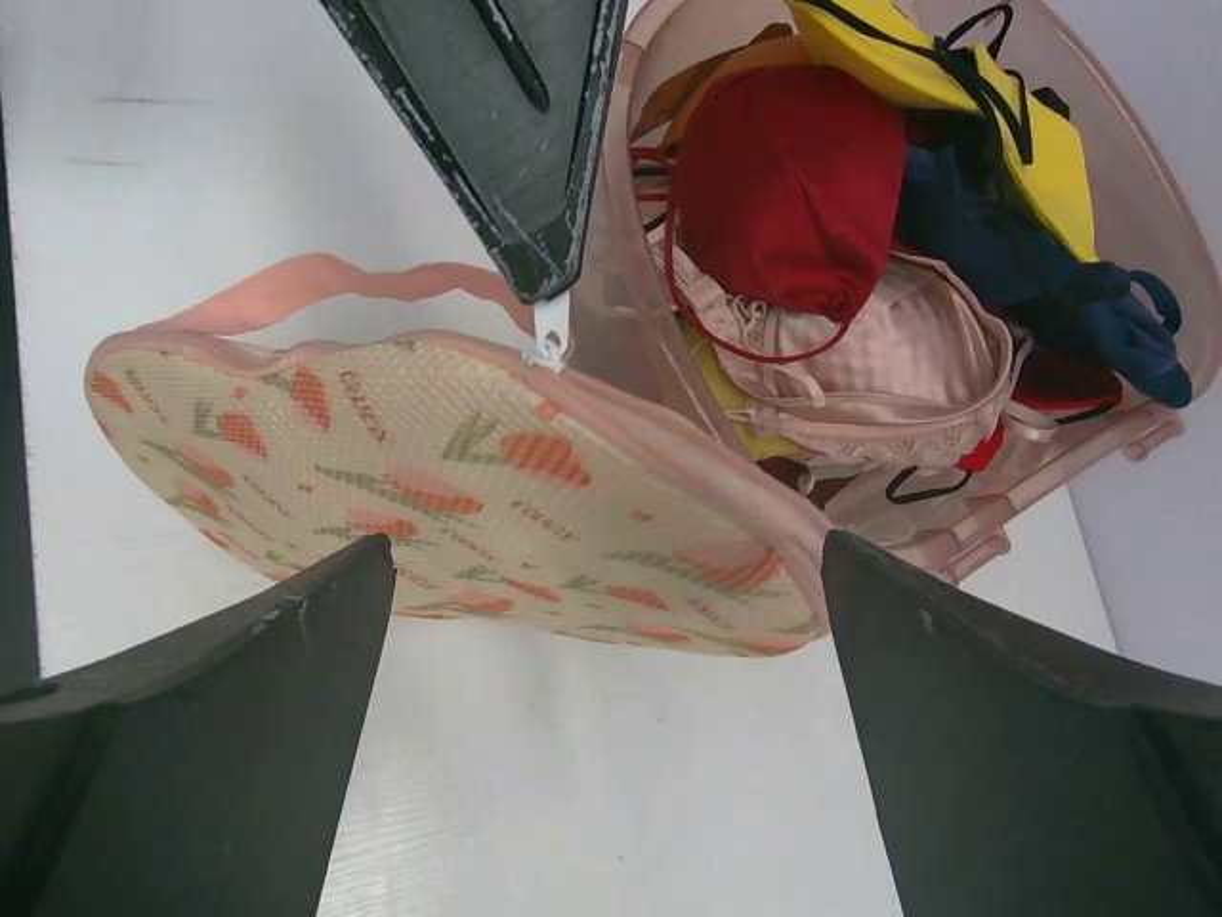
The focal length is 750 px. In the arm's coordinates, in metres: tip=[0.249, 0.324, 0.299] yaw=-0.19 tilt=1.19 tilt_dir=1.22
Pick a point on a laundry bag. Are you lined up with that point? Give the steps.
Laundry bag: pixel (587, 497)
Where the gripper would land if lowered straight down: (420, 634)
Gap right in the image ≈ 0.005 m
Gap up in the image ≈ 0.019 m
Image right, in the arm's axes = (cos(yaw), sin(yaw)) = (cos(-0.19), sin(-0.19)) = (0.982, -0.189)
Image up, in the arm's axes = (-sin(yaw), cos(yaw)) = (0.189, 0.982)
Move = gap right · image right + gap up · image up = 0.005 · (0.982, -0.189) + 0.019 · (0.189, 0.982) = (0.009, 0.018) m
Target = tip + move = (0.249, 0.324) + (0.009, 0.018) = (0.258, 0.342) m
Length of the move = √(0.009² + 0.018²) = 0.02012 m
Lined up (within 0.02 m)? 0.02012 ≥ 0.02, so no
